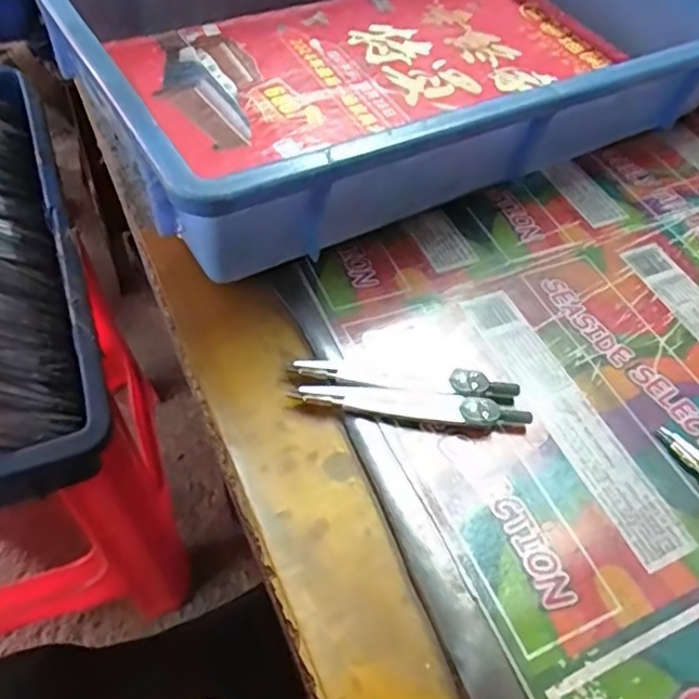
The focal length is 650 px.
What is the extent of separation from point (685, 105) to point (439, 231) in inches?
8.66

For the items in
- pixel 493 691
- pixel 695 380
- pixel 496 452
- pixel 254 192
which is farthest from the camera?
pixel 695 380

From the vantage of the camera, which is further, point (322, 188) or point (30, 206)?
point (30, 206)

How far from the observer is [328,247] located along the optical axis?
0.357 m

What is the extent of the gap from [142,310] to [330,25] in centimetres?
71.7

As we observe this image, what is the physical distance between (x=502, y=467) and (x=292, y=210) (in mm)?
154

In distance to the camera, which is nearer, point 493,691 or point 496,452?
point 493,691

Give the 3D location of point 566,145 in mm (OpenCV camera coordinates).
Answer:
(140, -132, 410)

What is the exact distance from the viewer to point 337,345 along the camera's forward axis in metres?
0.330

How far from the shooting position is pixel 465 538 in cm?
27.3

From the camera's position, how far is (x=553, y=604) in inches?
10.39

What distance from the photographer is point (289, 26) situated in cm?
49.5

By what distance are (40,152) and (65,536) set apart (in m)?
0.567

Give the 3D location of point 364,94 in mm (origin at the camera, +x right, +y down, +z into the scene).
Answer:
(11, -185, 455)

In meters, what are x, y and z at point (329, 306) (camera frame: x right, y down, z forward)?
(-0.011, -0.023, 0.344)

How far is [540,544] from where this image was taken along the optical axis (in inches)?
10.95

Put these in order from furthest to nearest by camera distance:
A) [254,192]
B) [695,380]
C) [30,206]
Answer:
[30,206], [695,380], [254,192]

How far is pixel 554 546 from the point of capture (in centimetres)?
27.9

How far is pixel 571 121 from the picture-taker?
38.2 centimetres

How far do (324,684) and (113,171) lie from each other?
12.58 inches

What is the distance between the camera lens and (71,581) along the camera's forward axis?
2.346ft

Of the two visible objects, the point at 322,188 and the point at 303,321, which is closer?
the point at 322,188

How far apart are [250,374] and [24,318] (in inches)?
9.13
